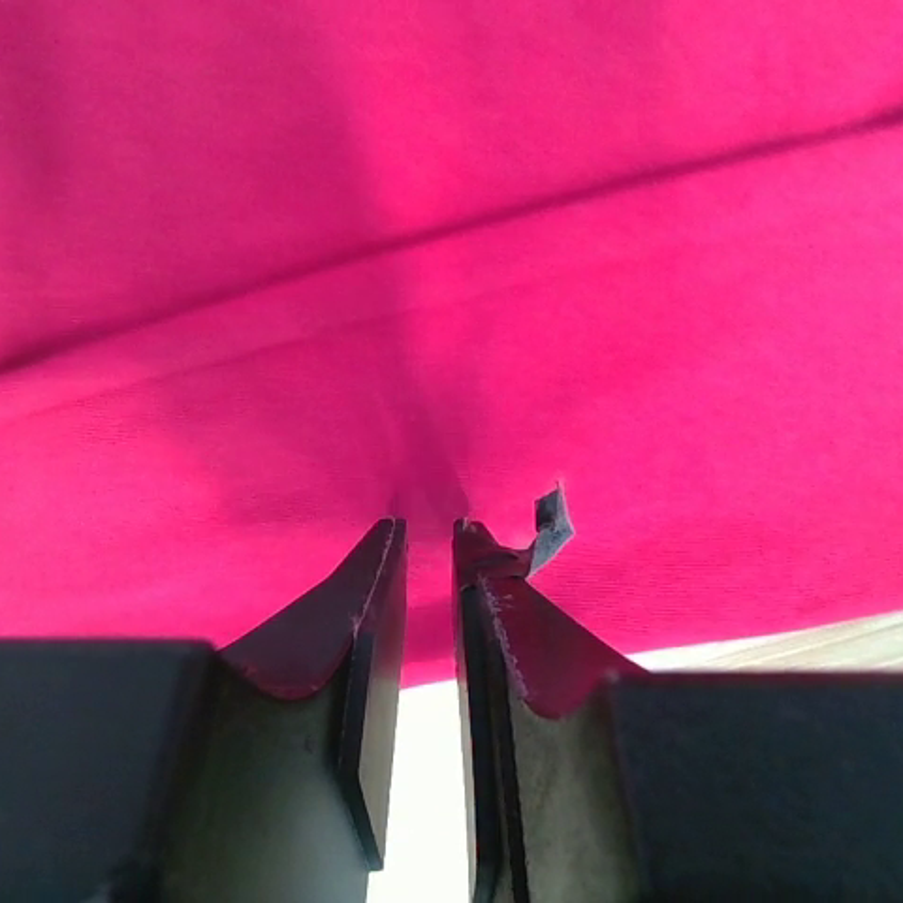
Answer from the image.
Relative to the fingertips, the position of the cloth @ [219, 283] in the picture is higher.
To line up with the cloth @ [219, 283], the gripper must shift left.
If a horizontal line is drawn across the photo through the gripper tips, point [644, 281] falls above it.
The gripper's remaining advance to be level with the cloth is 2.5 cm.
